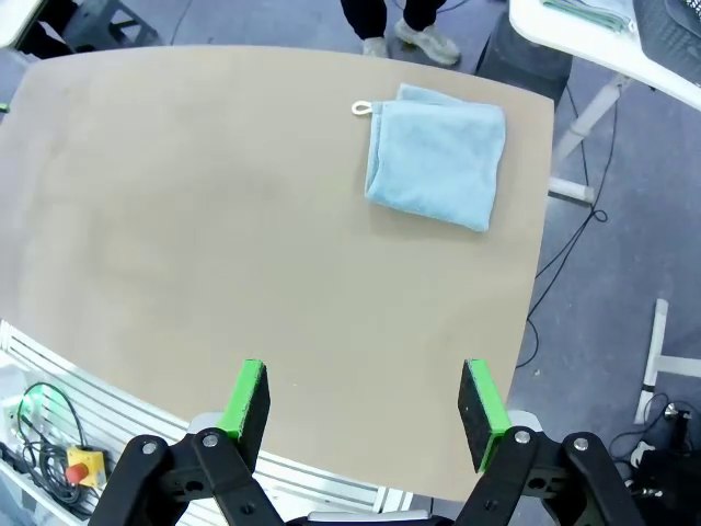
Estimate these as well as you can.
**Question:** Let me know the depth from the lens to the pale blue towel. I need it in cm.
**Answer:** 50.3 cm

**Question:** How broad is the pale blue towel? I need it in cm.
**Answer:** 17.4 cm

